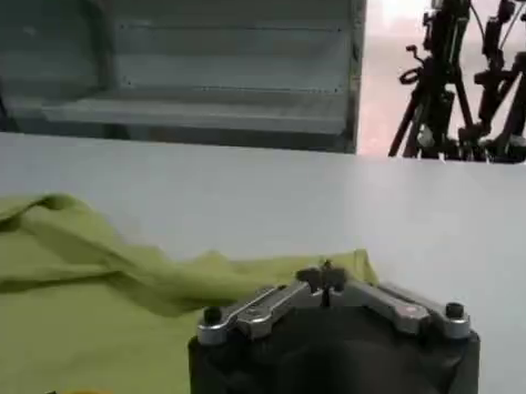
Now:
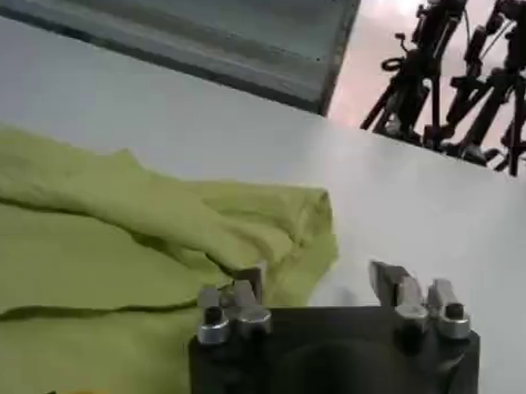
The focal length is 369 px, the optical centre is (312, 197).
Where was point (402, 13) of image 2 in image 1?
[407, 25]
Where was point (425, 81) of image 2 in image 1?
[447, 86]
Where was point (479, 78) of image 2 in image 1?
[504, 67]
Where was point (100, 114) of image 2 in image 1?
[137, 208]
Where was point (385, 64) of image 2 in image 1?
[403, 78]
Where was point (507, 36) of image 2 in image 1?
[523, 18]
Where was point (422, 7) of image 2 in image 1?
[427, 15]
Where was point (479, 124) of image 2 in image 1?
[516, 113]
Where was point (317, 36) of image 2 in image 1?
[330, 69]
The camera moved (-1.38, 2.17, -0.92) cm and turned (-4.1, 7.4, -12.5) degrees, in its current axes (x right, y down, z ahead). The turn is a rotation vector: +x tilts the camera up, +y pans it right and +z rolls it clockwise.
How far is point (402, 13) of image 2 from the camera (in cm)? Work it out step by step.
Match in image 1: (407, 25)
Lens distortion: small
Corrected for the turn = (407, 25) rotated by (4.1, -7.4, 12.5) degrees = (398, 18)
Parallax in y = 18 - 13 = 5 px, too small to triangulate
Estimated depth ≈ 122.8 cm
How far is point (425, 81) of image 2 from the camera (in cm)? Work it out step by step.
Match in image 1: (447, 86)
Lens distortion: small
Corrected for the turn = (447, 86) rotated by (4.1, -7.4, 12.5) degrees = (421, 88)
Parallax in y = 88 - 81 = 7 px, too small to triangulate
Estimated depth ≈ 96.6 cm
